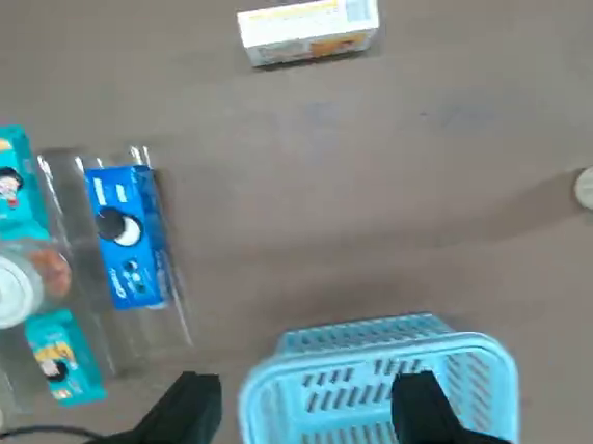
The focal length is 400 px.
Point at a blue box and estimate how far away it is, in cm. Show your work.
Location: (123, 191)
Edges: (118, 167), (142, 306)
Span in pixels = √((142 − 118)² + (306 − 167)²) = 141 px
Physical span ≈ 17.4 cm
Depth = focal length × physical span / span in pixels = 400 × 17.4 / 141 = 49.4 cm
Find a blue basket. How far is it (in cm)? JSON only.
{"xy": [315, 404], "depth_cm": 64.8}
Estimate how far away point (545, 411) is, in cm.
68.4
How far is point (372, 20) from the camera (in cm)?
44.6
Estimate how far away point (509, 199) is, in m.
0.604
